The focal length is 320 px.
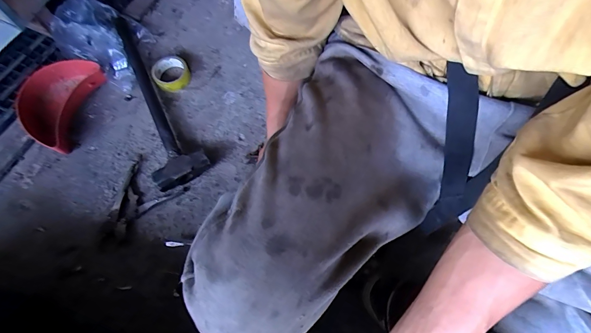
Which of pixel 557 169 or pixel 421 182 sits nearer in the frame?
pixel 557 169

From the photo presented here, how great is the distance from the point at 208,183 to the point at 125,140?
0.266 meters

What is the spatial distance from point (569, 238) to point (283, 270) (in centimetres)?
21.5

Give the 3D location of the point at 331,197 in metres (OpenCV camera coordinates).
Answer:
(0.031, 0.027, 0.279)

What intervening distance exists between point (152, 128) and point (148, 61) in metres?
0.196

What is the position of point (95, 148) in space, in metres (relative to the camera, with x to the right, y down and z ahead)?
(-0.512, -0.045, 0.826)

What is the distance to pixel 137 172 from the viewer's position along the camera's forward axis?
81.0cm

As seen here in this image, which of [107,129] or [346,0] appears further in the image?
[107,129]

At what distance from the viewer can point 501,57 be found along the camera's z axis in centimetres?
23.3

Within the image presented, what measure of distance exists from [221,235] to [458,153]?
0.989 ft

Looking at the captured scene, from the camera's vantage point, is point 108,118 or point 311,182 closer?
point 311,182

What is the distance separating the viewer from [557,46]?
21.0cm

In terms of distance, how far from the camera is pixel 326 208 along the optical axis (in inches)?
10.78

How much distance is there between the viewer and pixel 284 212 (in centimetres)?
26.3

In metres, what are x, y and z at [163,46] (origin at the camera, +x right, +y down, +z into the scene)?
(-0.381, -0.348, 0.932)

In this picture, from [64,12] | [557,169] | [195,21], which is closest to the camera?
[557,169]

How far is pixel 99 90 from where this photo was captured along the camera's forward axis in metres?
0.851

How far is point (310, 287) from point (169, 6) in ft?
3.300

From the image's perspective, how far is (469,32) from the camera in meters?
0.238

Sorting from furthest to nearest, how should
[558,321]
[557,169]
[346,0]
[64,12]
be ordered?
[64,12] > [558,321] > [346,0] > [557,169]

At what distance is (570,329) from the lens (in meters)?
0.409

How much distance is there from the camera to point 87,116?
2.753ft

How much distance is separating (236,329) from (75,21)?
0.881 metres
